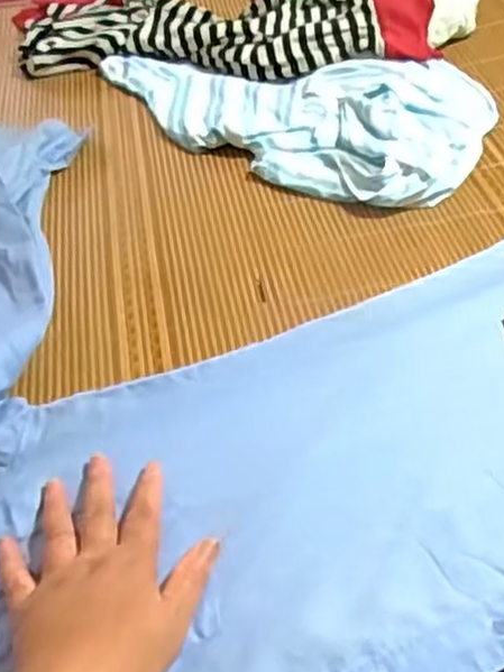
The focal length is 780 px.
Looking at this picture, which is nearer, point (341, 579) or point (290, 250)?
point (341, 579)

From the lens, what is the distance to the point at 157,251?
70.2 cm

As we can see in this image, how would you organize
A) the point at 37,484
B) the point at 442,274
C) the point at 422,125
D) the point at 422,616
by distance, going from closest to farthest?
the point at 422,616, the point at 37,484, the point at 442,274, the point at 422,125

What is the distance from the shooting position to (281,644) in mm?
446

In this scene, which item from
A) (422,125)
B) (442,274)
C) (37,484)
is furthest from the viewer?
(422,125)

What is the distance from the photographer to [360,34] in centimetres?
85.4

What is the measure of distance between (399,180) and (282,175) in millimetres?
115

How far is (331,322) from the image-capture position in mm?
618

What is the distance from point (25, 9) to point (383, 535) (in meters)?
0.884

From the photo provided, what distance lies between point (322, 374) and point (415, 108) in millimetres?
351

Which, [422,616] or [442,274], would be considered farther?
[442,274]

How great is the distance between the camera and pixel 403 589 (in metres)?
0.464

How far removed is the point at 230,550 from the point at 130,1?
745 millimetres

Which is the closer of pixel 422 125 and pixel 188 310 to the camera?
pixel 188 310

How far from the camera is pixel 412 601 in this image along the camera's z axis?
458mm

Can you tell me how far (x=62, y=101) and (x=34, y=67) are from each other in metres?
0.066

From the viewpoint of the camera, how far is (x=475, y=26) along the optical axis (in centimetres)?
91.9

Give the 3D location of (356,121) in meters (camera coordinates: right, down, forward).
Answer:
(0.107, -0.219, 0.783)

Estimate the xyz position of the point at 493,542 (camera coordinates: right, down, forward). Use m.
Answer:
(0.147, 0.125, 0.481)

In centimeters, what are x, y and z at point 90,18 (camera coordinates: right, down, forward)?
(-20.4, -40.1, 97.1)

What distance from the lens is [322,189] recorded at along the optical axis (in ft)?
2.414

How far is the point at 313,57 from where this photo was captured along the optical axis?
0.861m

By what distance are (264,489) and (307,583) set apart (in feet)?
0.237
